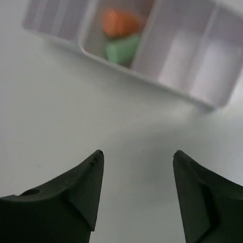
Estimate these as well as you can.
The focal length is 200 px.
**Question:** How far should you strafe to line up with the small orange eraser at [121, 22]? Reply in plain English.
**Answer:** From here, 1.6 centimetres to the left.

**Question:** What is the remaining forward travel for the fingers to reach the small orange eraser at [121, 22]? Reply in plain English.
**Answer:** About 11.9 centimetres, forward only.

**Question:** is it lined up with the small green eraser at [123, 49] within 1 centimetre or not
Return a boolean.
**Answer:** false

**Question:** If the gripper moves 7 centimetres in the direction it points, is it still short of the small green eraser at [123, 49], or not? Return a boolean.
**Answer:** true

